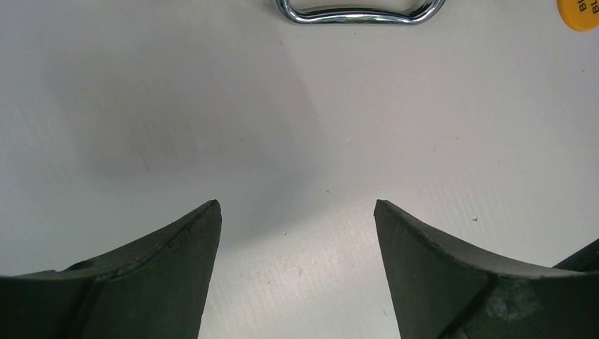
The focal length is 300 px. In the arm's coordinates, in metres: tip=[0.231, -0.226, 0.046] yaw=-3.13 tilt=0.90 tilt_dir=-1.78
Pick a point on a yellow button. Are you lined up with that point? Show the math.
Yellow button: at (579, 20)
Spot straight below the gripper: (281, 198)
Gap right in the image ≈ 0.241 m
Gap up in the image ≈ 0.136 m
Image right, in the arm's axes = (cos(yaw), sin(yaw)) = (cos(-3.13), sin(-3.13)) = (-1.000, -0.012)
Image up, in the arm's axes = (-sin(yaw), cos(yaw)) = (0.012, -1.000)
Move = gap right × image right + gap up × image up = 0.241 × (-1.000, -0.012) + 0.136 × (0.012, -1.000) = (-0.239, -0.139) m
Goal = tip + move = (0.231, -0.226) + (-0.239, -0.139) = (-0.008, -0.365) m
Length of the move = √((-0.239)² + (-0.139)²) = 0.276 m
Lined up (within 0.02 m)? 0.276 ≥ 0.02, so no
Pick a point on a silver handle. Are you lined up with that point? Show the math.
Silver handle: at (358, 15)
Spot straight below the gripper: (281, 198)
Gap right in the image ≈ 0.048 m
Gap up in the image ≈ 0.115 m
Image right, in the arm's axes = (cos(yaw), sin(yaw)) = (cos(-3.13), sin(-3.13)) = (-1.000, -0.012)
Image up, in the arm's axes = (-sin(yaw), cos(yaw)) = (0.012, -1.000)
Move = gap right × image right + gap up × image up = 0.048 × (-1.000, -0.012) + 0.115 × (0.012, -1.000) = (-0.047, -0.116) m
Goal = tip + move = (0.231, -0.226) + (-0.047, -0.116) = (0.184, -0.342) m
Length of the move = √((-0.047)² + (-0.116)²) = 0.125 m
Lined up (within 0.02 m)? 0.125 ≥ 0.02, so no
